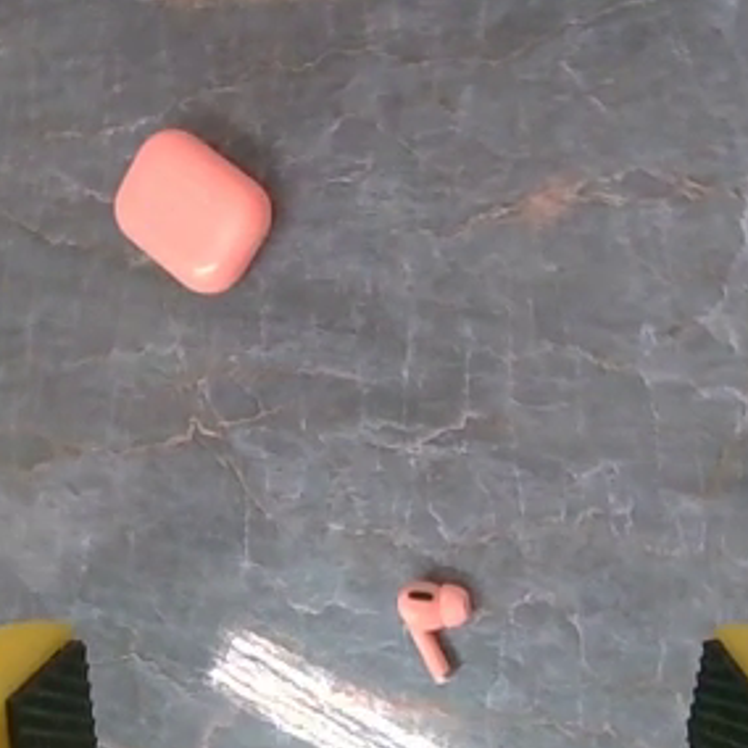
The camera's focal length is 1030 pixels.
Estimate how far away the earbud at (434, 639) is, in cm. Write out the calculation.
Physical size ≈ 3.2 cm
Endpoints: (434, 583), (434, 680)
Apparent size = 680 - 583 = 97 px
Distance = focal length × physical size / apparent size = 1030 × 3.2 / 97 = 34.0 cm
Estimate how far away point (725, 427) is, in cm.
30.0
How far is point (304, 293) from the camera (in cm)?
36.2
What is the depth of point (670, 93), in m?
0.312
